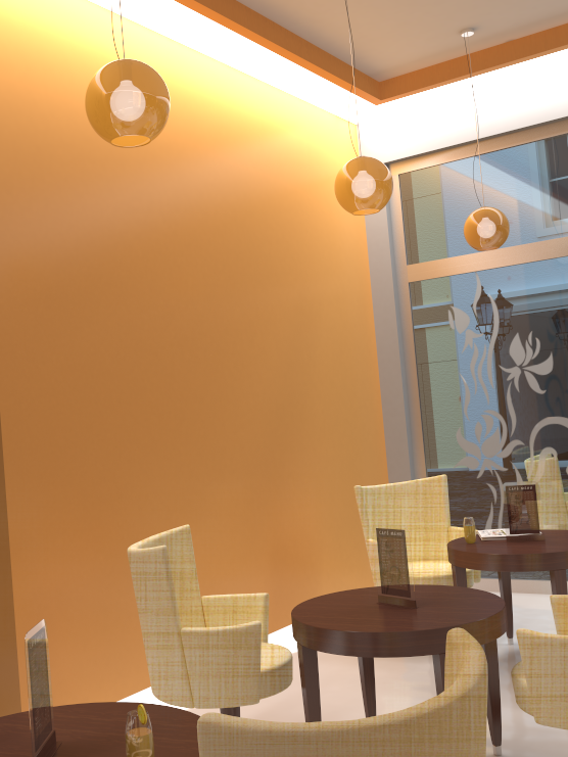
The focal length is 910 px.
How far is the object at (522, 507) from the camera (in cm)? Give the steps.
Endpoints: (519, 482), (526, 537)
True span ≈ 31.8 cm
Span in the image = √((526 − 519)² + (537 − 482)²) = 55 px
Distance = focal length × true span / span in the image = 910 × 31.8 / 55 = 526.1 cm
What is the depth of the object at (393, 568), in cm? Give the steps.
Endpoints: (395, 529), (397, 605)
True span ≈ 31.7 cm
Span in the image = √((397 − 395)² + (605 − 529)²) = 76 px
Distance = focal length × true span / span in the image = 910 × 31.7 / 76 = 379.6 cm
